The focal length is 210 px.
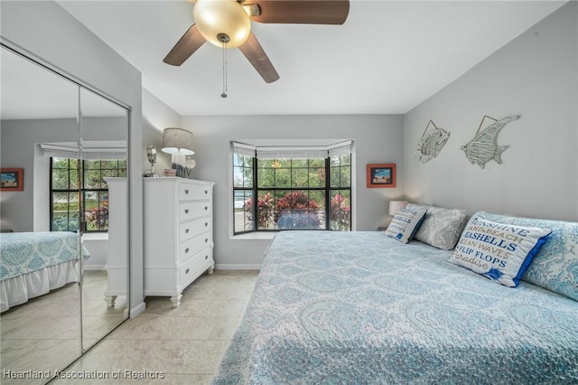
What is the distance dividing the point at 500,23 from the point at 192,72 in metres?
2.54

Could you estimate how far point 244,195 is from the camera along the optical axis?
3664 mm

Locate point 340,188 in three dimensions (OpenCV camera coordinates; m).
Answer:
(0.88, -0.07, 3.63)

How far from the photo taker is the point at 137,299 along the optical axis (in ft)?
6.95

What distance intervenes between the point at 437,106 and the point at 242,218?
3.14 metres

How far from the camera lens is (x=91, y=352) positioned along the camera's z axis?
5.36 ft

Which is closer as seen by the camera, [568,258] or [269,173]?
[568,258]

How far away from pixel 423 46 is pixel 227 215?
2.98m

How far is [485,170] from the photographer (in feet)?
6.39

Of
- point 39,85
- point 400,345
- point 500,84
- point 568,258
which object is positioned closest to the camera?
point 400,345

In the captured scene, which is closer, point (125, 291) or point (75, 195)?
point (75, 195)

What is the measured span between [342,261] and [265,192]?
242cm

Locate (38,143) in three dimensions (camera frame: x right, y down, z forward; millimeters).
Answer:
(-1570, -308, 1345)

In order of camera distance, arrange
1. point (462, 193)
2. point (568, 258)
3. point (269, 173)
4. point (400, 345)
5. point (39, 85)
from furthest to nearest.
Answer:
point (269, 173), point (462, 193), point (39, 85), point (568, 258), point (400, 345)

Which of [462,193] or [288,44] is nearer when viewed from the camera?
[288,44]

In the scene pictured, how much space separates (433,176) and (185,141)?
314 cm

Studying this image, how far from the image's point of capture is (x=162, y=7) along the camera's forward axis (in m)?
1.39

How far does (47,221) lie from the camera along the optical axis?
1.40m

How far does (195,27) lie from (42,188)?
140cm

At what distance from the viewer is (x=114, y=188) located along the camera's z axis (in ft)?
6.14

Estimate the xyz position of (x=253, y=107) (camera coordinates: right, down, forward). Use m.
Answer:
(-0.49, -1.18, 2.97)

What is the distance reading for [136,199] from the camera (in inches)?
82.6

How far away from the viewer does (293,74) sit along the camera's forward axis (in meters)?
2.17
